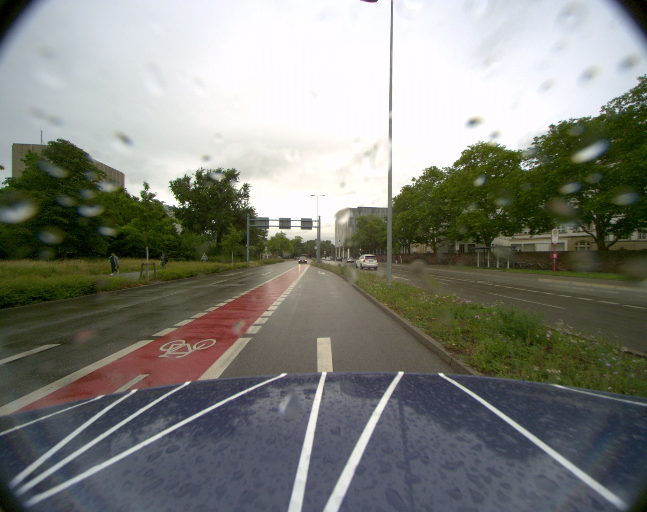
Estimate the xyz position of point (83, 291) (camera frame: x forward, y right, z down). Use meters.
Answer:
(9.35, -9.91, 1.34)

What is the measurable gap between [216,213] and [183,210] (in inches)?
212

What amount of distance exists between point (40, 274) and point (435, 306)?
21.4 m

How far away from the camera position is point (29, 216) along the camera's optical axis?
56.9 feet

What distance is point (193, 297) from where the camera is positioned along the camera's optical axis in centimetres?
994

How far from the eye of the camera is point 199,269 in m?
18.8

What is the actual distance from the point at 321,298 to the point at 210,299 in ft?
15.0

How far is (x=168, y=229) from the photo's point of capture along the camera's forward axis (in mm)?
14883

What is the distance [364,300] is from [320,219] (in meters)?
27.8

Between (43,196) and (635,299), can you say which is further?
(43,196)

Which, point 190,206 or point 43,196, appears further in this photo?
point 190,206

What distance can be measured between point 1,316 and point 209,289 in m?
6.35

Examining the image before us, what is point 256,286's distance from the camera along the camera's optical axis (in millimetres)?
12948

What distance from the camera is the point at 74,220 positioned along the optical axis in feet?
63.5

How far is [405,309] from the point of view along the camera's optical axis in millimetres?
6282

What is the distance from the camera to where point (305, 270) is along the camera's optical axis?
25.9m

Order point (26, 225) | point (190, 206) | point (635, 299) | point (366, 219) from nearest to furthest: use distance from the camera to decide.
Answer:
point (635, 299), point (26, 225), point (190, 206), point (366, 219)

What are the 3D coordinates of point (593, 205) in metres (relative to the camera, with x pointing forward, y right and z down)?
(19.56, 23.18, -4.59)

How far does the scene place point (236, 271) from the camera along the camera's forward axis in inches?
1017

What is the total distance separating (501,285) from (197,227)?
49.1m

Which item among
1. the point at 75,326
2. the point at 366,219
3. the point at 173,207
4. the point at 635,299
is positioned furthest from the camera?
the point at 366,219

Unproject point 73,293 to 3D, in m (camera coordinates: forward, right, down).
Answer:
(8.94, -9.88, 1.35)

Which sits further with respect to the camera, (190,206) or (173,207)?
(190,206)
